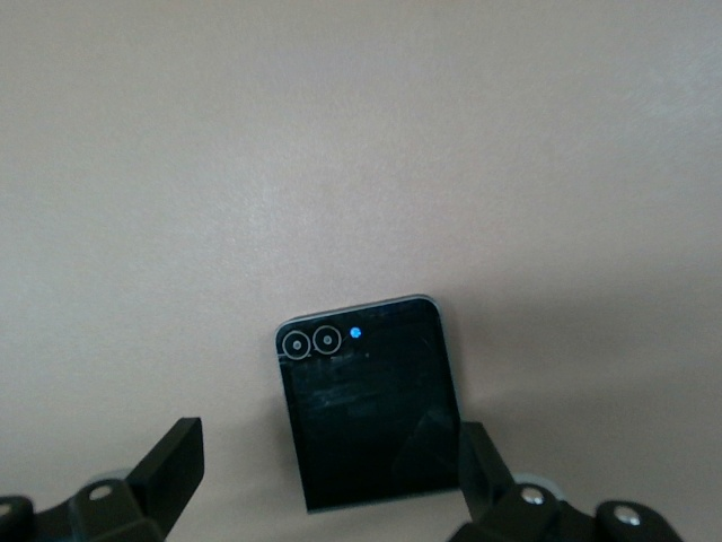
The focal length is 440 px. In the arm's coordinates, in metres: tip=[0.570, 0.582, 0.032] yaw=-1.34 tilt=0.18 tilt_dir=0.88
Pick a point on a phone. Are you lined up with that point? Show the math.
Phone: pixel (364, 369)
Spot straight below the gripper: (345, 412)
Offset right in the picture ≈ 0.008 m
Offset up in the picture ≈ 0.019 m
Picture right, in the arm's axes = (cos(yaw), sin(yaw)) = (cos(-1.34), sin(-1.34)) = (0.229, -0.973)
Picture up, in the arm's axes = (-sin(yaw), cos(yaw)) = (0.973, 0.229)
Move = offset right × picture right + offset up × picture up = 0.008 × (0.229, -0.973) + 0.019 × (0.973, 0.229) = (0.020, -0.003) m
Target = tip + move = (0.570, 0.582) + (0.020, -0.003) = (0.590, 0.579) m
Distance to move = √(0.020² + (-0.003)²) = 0.02022 m
Lined up (within 0.02 m)? 0.02022 ≥ 0.02, so no
